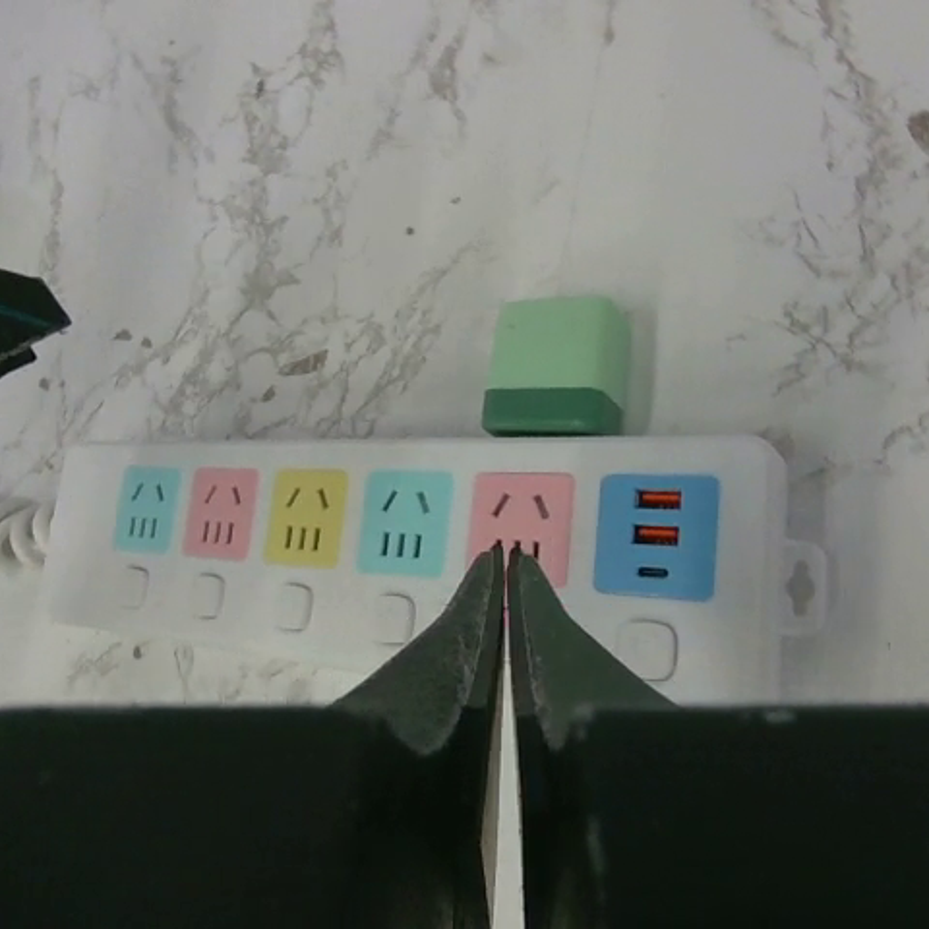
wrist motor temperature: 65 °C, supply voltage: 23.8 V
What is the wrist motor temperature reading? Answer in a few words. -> 65 °C
How far away along the pointing direction is the socket at <316, 591> from the gripper fingertips (meters)? -> approximately 0.053 m
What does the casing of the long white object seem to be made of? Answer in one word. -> Plastic
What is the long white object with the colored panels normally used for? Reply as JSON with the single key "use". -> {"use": "supplying power to several electrical devices at once"}
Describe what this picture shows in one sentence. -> A dark two-fingered gripper is over a white power strip with colorful sockets, which lies on a marble-patterned surface next to a small two-tone green block.
How big is the sideways gap from the hand to the pink outlet at <548, 513>, and which way (meters)? -> 0.012 m right
